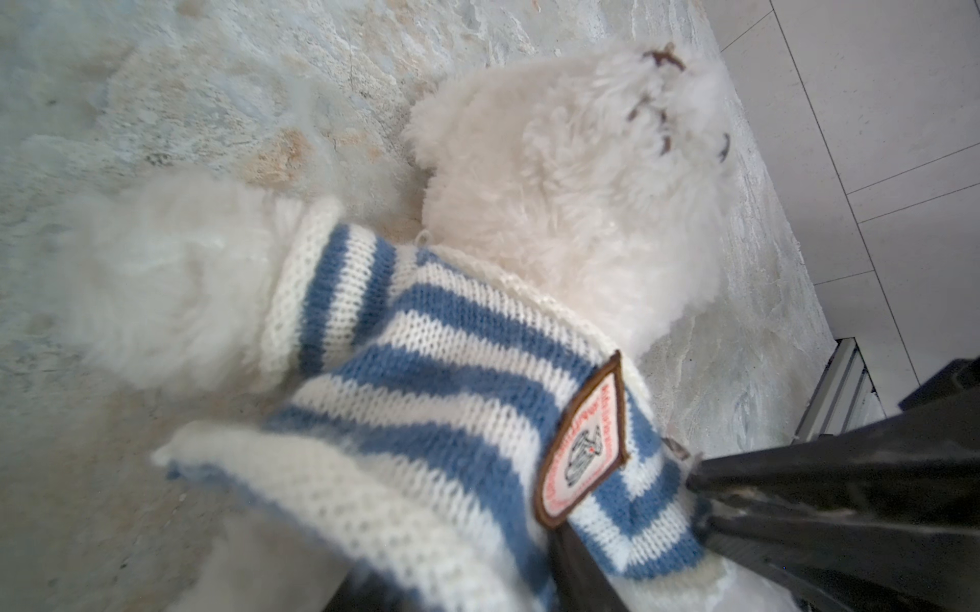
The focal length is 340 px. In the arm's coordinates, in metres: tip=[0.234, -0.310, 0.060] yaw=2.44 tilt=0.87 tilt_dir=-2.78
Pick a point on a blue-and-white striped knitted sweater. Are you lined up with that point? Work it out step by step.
Blue-and-white striped knitted sweater: at (447, 364)
Where the gripper would land, going straight down: (403, 493)
Error right in the picture ≈ -0.019 m, after correcting for the viewing angle (in raw pixels, the point is right of the landing spot)
Error up in the picture ≈ 0.036 m
Picture right, in the arm's axes = (cos(yaw), sin(yaw)) = (cos(2.44), sin(2.44)) = (-0.764, 0.645)
Picture up, in the arm's axes = (-sin(yaw), cos(yaw)) = (-0.645, -0.764)
Move = error right × picture right + error up × picture up = -0.019 × (-0.764, 0.645) + 0.036 × (-0.645, -0.764) = (-0.009, -0.040) m
New position = tip + move = (0.234, -0.310) + (-0.009, -0.040) = (0.225, -0.350) m
Length of the move = √((-0.009)² + (-0.040)²) = 0.041 m
Lined up (within 0.02 m)? 0.041 ≥ 0.02, so no
